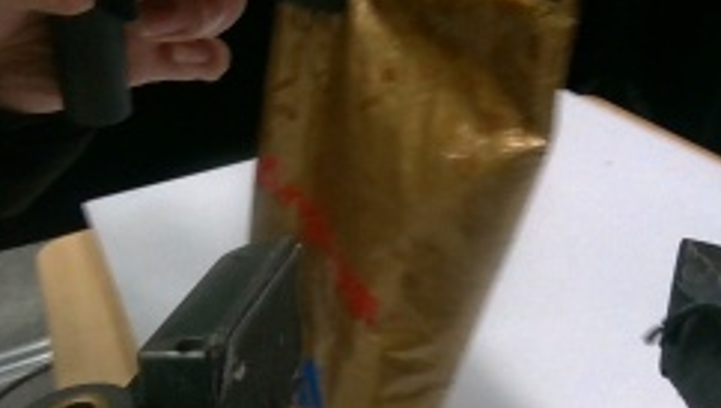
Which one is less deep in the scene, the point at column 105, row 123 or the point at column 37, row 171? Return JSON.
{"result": "point at column 105, row 123"}
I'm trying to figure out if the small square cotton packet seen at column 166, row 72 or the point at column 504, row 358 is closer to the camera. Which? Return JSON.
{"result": null}
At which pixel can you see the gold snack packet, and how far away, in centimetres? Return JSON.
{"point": [415, 198], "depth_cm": 12.8}
